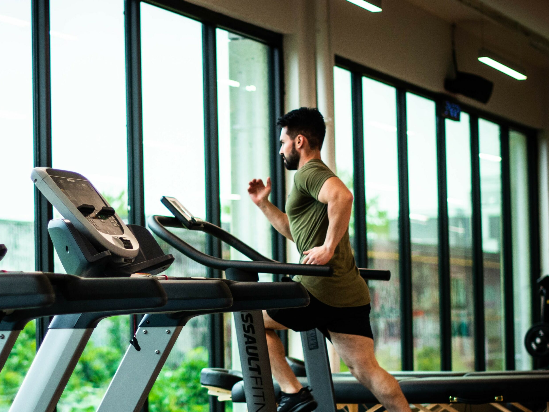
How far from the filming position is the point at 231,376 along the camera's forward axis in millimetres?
6155

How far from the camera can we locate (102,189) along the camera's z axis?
6.75 meters

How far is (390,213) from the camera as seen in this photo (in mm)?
10830

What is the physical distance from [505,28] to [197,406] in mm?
6690

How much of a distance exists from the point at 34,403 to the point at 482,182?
1091cm

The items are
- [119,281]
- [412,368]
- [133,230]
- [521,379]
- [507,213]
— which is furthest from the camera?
[507,213]

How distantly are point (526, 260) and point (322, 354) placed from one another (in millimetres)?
9888

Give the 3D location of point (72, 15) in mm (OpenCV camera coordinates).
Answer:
(-1033, -975, 6702)

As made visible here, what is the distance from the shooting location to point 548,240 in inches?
572

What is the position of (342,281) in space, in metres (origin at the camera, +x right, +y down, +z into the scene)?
(0.25, 0.28, 4.82)

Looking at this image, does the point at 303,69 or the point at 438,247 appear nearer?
the point at 303,69

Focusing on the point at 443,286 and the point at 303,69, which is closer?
the point at 303,69

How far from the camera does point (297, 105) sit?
8.74m

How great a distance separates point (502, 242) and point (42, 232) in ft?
27.8

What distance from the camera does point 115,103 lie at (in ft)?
22.9

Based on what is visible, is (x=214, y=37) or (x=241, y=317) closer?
(x=241, y=317)

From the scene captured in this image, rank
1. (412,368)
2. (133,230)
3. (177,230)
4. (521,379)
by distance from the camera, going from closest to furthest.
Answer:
1. (133,230)
2. (521,379)
3. (177,230)
4. (412,368)

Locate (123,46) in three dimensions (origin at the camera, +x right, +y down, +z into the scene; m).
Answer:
(-0.82, -0.87, 7.12)

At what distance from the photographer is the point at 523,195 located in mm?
14545

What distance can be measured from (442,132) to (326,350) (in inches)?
283

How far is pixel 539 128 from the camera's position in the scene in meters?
14.8

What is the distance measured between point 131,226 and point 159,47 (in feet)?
12.6

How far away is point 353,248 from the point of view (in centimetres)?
1009
